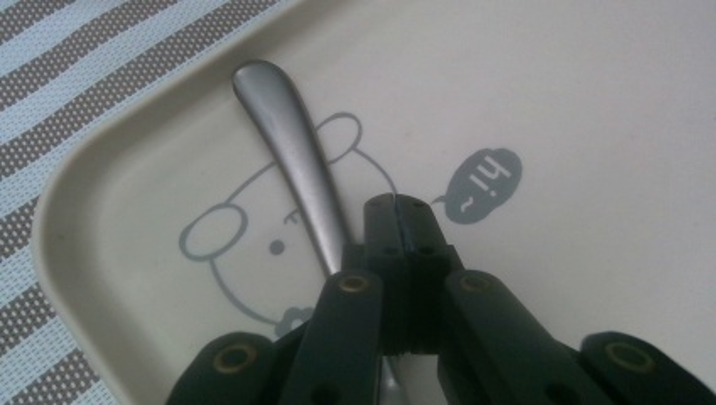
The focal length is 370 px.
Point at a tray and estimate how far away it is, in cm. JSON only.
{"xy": [591, 108], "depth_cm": 12.7}
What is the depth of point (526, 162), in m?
0.121
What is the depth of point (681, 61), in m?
0.135
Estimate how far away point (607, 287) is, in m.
0.113
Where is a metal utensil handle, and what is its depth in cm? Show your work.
Pixel: (291, 147)
Edge pixels: (282, 172), (321, 153)
Apparent size = sqrt((321 - 282)**2 + (172 - 153)**2) = 43 px
Real size ~ 1.4 cm
Distance from the camera = focal length * real size / apparent size = 370 * 1.4 / 43 = 12.0 cm
